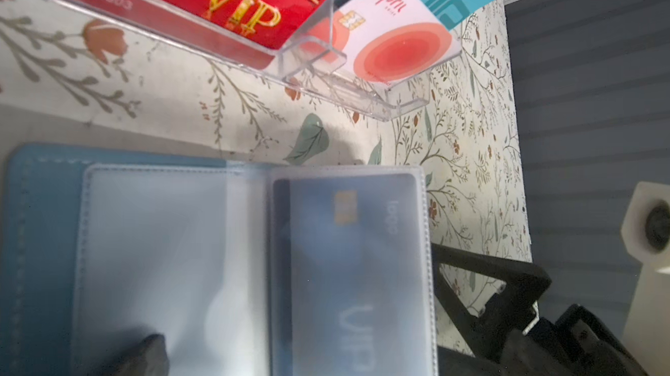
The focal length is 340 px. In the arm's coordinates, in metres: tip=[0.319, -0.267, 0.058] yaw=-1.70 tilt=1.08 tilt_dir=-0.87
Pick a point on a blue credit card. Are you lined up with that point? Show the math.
Blue credit card: pixel (350, 346)
Where the gripper would land if lowered straight down: (246, 335)
Error right in the picture ≈ 0.024 m
Error up in the picture ≈ -0.003 m
Picture right, in the arm's axes = (cos(yaw), sin(yaw)) = (cos(-1.70), sin(-1.70)) = (-0.129, -0.992)
Picture up, in the arm's axes = (-sin(yaw), cos(yaw)) = (0.992, -0.129)
Move = error right × picture right + error up × picture up = 0.024 × (-0.129, -0.992) + (-0.003) × (0.992, -0.129) = (-0.006, -0.023) m
Target = tip + move = (0.319, -0.267) + (-0.006, -0.023) = (0.313, -0.290) m
Length of the move = √((-0.006)² + (-0.023)²) = 0.024 m
Lined up (within 0.02 m)? 0.024 ≥ 0.02, so no
